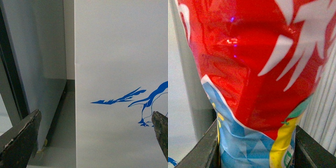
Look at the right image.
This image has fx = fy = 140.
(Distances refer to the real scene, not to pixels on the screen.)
The direct distance between point (x=232, y=135) and point (x=176, y=37) works out to 8.1 inches.
From the viewpoint of this photo, point (x=176, y=38) is 8.3 inches away.
Between point (x=176, y=38) and point (x=233, y=100), the distance is 7.9 inches.
The range from the camera to point (x=232, y=135) is 2.4 inches.
Out of point (x=176, y=37) and point (x=233, y=100), closest to the camera is point (x=233, y=100).
The depth of point (x=294, y=118) is 2.6 inches.
The distance between the lens and point (x=328, y=120) is 22.1 inches.
